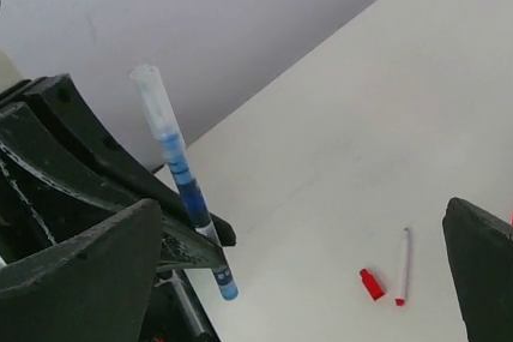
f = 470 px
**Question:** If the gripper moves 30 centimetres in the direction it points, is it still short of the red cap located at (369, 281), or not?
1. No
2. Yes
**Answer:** 1. No

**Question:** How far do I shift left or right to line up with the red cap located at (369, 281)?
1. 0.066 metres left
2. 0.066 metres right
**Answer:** 2. 0.066 metres right

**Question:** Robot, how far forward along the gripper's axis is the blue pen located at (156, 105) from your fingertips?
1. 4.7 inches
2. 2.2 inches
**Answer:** 2. 2.2 inches

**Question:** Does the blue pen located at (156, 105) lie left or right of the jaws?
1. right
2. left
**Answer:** 2. left

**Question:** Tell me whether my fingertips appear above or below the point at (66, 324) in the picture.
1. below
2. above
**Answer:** 2. above

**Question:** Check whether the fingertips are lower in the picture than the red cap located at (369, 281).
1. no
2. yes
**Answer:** 1. no

